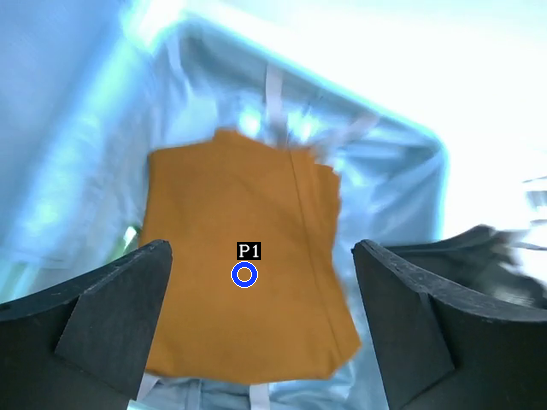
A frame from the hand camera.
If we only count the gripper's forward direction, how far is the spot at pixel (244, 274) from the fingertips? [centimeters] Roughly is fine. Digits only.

11

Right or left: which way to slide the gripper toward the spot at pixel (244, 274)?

left

